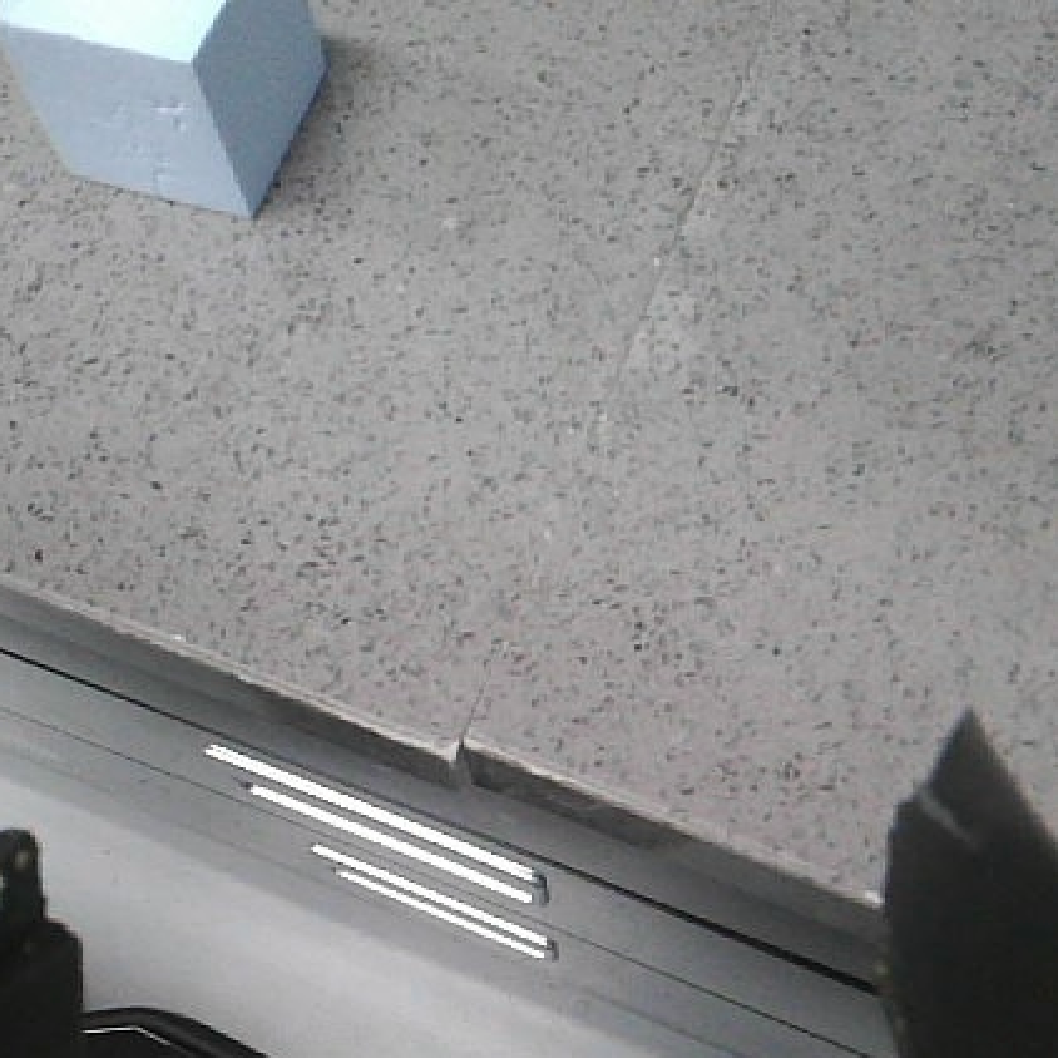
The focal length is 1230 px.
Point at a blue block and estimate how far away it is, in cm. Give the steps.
Location: (156, 86)
Edges: (31, 109), (309, 109)
Apparent size = 309 - 31 = 278 px
True size ≈ 7.8 cm
Distance = focal length × true size / apparent size = 1230 × 7.8 / 278 = 34.5 cm
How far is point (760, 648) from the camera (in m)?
0.292
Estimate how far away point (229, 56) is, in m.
0.316
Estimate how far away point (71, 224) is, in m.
0.361
